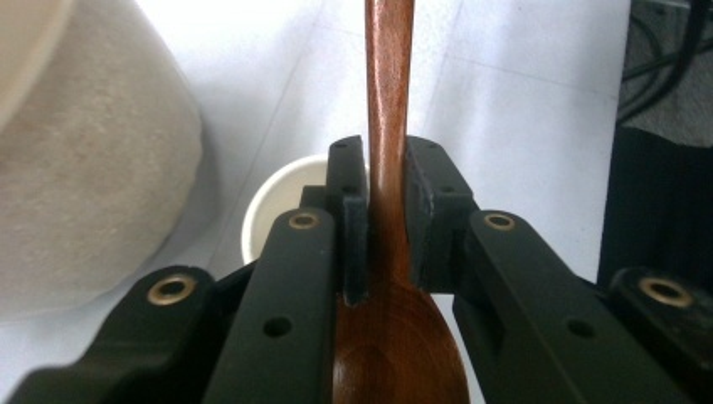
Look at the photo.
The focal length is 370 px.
Input: Tell me by how much pixel <424, 122> is farther from the camera than pixel <296, 255>.
Output: 153 mm
Input: Next: pixel <538, 64> or pixel <333, 186>, which is closer to the camera?
Output: pixel <333, 186>
Input: what is distance of pixel <195, 41> to the camera
Output: 249 mm
Input: Could you estimate how far pixel <46, 24> is from the camera?
Output: 87 mm
Input: Please report the distance between the lens and pixel <343, 223>.
Output: 85 mm
Input: how far is it pixel <424, 122> to pixel <343, 223>
Output: 155 mm
